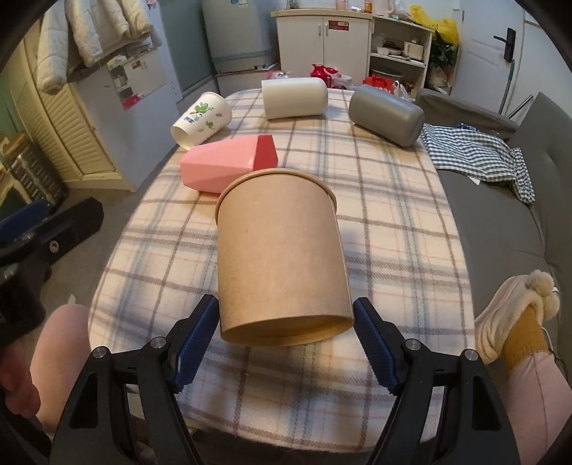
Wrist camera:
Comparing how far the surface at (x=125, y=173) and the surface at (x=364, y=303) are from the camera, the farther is the surface at (x=125, y=173).
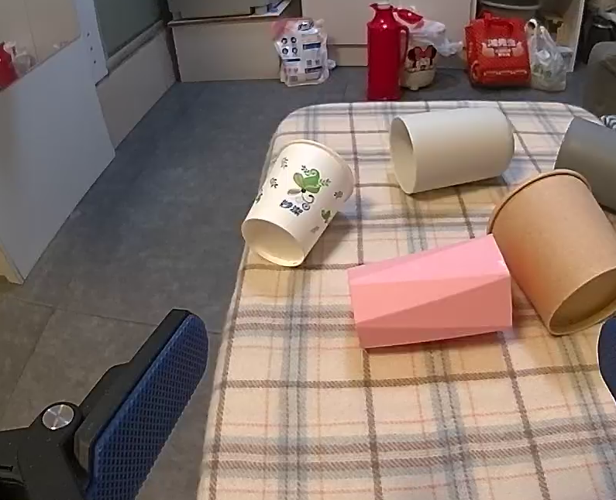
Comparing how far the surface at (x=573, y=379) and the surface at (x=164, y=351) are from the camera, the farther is the surface at (x=573, y=379).
